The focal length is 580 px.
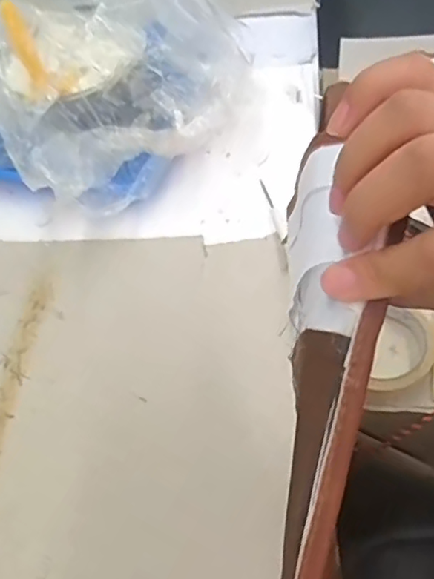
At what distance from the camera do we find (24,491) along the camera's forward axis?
460 millimetres

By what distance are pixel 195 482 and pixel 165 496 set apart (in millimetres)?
25

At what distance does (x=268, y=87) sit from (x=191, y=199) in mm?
184

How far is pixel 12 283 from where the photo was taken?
59.4 cm

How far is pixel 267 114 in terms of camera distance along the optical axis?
2.228ft

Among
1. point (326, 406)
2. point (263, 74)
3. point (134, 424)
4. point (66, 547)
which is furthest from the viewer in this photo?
point (263, 74)

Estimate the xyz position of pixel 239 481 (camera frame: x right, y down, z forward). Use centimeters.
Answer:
(1.8, 14.8, 43.5)

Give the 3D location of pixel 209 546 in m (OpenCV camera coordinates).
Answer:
(-0.006, 0.188, 0.411)

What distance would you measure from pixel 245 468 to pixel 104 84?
366mm

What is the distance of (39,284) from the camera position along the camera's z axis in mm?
589

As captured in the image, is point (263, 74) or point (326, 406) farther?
point (263, 74)

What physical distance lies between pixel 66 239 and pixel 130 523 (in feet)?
1.007

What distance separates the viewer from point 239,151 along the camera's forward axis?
2.145 ft

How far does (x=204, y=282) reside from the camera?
0.558 meters

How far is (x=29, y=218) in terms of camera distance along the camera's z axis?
2.106ft

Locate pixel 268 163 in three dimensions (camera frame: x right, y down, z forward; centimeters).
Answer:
(5.5, -13.3, 63.6)

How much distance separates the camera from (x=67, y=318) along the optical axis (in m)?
0.555

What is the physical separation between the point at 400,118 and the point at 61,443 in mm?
387

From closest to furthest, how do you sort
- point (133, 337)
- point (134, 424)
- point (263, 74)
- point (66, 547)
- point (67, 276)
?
1. point (66, 547)
2. point (134, 424)
3. point (133, 337)
4. point (67, 276)
5. point (263, 74)

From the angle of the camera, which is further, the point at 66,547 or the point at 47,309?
the point at 47,309

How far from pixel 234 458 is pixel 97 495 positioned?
0.359 feet

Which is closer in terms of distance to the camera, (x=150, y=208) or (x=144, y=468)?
(x=144, y=468)

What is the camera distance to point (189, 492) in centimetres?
43.6
